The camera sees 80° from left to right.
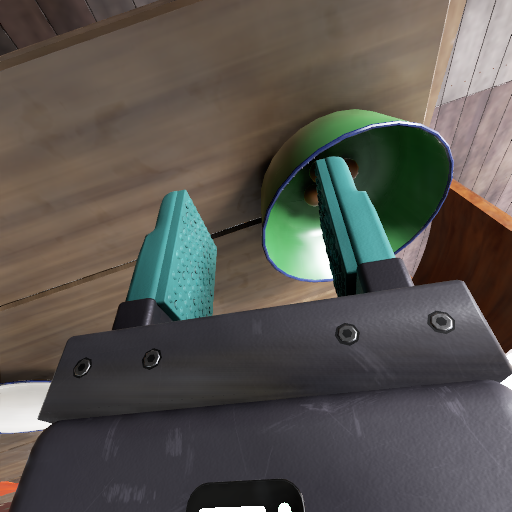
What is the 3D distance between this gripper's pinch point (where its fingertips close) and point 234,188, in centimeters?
20.7

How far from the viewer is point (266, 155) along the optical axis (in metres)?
0.308

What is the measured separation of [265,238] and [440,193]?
0.179 metres

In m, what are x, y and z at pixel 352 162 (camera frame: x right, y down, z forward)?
(0.100, -0.097, 0.315)

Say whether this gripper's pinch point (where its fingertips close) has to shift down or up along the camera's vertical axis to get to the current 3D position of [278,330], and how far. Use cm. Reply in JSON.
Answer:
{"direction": "down", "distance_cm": 3.6}

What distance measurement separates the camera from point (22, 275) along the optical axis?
0.345 metres

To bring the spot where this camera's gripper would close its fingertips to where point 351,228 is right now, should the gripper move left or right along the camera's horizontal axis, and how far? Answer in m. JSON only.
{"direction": "right", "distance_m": 0.026}

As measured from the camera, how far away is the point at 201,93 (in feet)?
0.825

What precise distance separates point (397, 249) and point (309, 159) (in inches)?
7.24

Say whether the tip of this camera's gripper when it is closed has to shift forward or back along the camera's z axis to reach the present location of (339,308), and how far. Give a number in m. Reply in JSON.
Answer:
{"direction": "back", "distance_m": 0.065}

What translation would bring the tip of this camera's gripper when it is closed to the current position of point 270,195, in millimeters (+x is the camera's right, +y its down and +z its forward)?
(11, -33, 131)

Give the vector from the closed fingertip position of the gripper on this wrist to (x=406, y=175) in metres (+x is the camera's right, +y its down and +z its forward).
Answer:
(0.163, -0.068, 0.199)

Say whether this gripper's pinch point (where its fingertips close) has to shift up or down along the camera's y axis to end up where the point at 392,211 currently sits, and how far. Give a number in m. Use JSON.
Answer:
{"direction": "up", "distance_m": 0.033}

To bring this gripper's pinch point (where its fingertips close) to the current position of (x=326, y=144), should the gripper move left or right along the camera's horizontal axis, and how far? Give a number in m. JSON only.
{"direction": "right", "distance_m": 0.051}

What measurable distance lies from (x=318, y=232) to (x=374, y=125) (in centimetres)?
17.9

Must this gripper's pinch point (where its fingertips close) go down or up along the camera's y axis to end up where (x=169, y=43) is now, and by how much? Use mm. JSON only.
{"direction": "up", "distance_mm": 136}

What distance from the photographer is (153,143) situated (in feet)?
0.892

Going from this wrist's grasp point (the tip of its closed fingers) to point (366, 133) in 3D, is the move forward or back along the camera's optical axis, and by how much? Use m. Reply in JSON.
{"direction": "forward", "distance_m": 0.183}

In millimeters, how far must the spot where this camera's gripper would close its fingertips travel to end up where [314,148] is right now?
127

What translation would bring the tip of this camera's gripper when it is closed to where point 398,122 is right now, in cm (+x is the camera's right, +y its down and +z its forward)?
(10.4, -7.9, 9.3)
